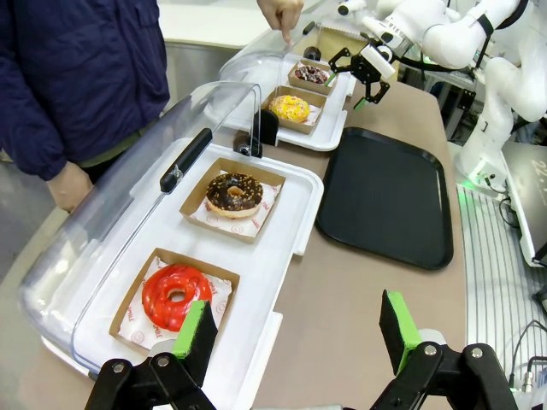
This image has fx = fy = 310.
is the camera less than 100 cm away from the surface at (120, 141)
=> yes
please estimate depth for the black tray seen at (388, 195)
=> about 58.1 cm
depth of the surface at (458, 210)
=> about 57.3 cm
